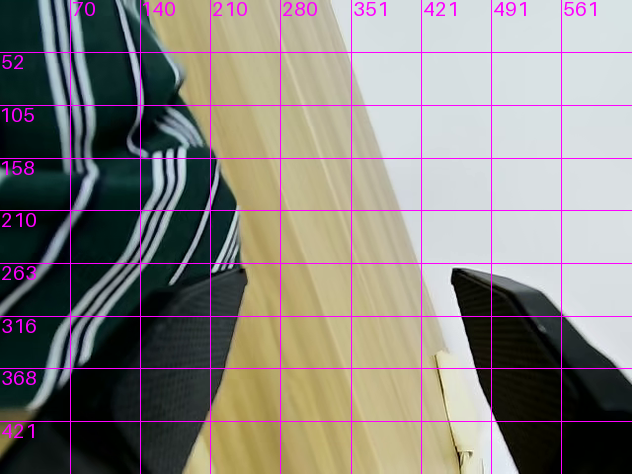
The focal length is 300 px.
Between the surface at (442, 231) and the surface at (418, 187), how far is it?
3.9 inches
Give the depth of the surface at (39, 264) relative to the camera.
3.9 inches
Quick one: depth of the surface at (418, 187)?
23.0 inches
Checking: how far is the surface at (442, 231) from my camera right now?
22.9 inches
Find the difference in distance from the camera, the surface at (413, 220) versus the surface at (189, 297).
20.9 inches
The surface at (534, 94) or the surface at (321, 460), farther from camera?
the surface at (534, 94)
